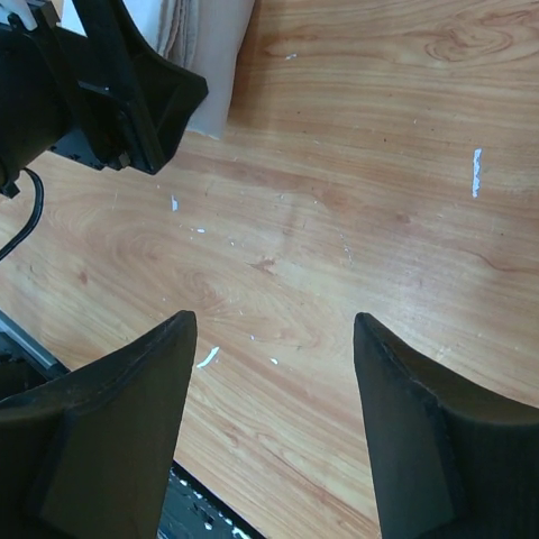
Input: How far would my fingertips travel in a straight line to get to the cloth at x=197, y=34? A rough figure will do.
Output: 23 centimetres
